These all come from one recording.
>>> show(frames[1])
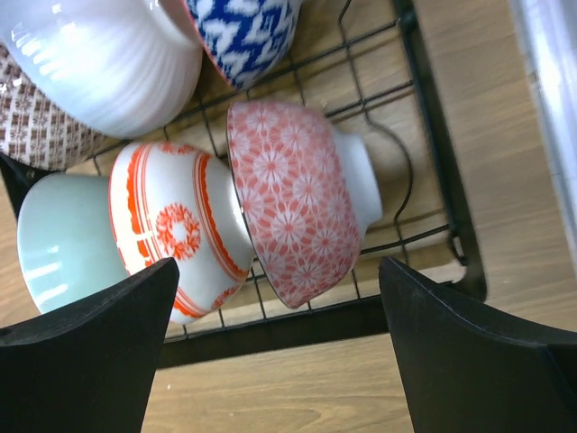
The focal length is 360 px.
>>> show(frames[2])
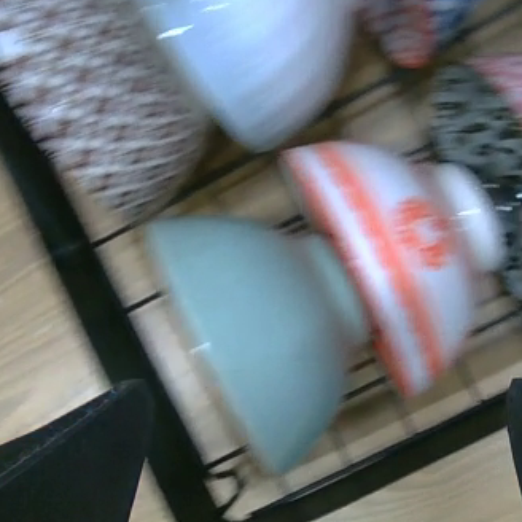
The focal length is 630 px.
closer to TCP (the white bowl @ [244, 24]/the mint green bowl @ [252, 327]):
The mint green bowl.
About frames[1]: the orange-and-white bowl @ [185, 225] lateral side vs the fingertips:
Left.
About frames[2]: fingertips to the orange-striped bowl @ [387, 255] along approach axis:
68 millimeters.
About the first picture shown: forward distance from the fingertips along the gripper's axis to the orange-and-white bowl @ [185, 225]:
28 millimeters.
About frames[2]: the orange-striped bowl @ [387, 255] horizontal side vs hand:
Right.
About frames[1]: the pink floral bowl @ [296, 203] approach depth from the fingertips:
18 millimeters.
